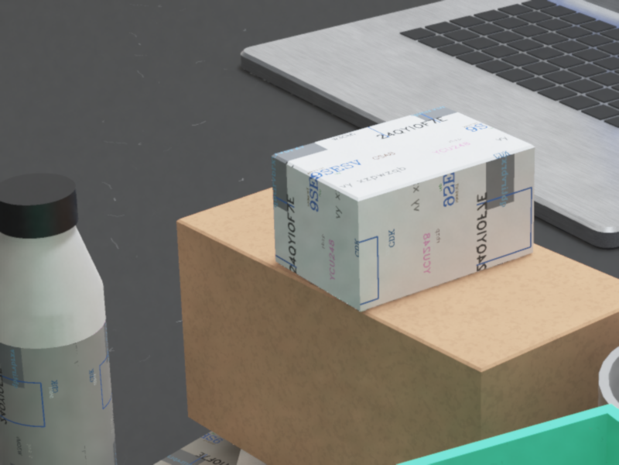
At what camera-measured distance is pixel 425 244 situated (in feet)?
2.303

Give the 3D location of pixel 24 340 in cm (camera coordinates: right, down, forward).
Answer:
(-10.3, 3.9, 75.3)

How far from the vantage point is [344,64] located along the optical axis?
1.226m

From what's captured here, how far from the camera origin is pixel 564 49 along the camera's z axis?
1.237 metres

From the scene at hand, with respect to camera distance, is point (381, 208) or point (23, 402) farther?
point (23, 402)

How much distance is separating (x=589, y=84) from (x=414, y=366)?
0.528m

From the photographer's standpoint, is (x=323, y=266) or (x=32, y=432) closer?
(x=323, y=266)

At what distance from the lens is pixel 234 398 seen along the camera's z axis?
2.542ft

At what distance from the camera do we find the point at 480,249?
2.355ft

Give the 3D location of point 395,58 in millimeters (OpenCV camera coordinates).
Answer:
(51, -103, 1233)

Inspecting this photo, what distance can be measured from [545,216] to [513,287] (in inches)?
12.92

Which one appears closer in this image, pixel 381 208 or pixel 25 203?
pixel 381 208

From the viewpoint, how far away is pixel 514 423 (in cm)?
67.5

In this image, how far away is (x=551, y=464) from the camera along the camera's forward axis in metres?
0.611

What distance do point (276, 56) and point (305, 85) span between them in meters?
0.052

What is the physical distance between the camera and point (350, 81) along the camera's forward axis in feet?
3.932

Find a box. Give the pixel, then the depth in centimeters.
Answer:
(403, 206), 69.1 centimeters

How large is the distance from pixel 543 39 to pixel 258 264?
0.556 meters
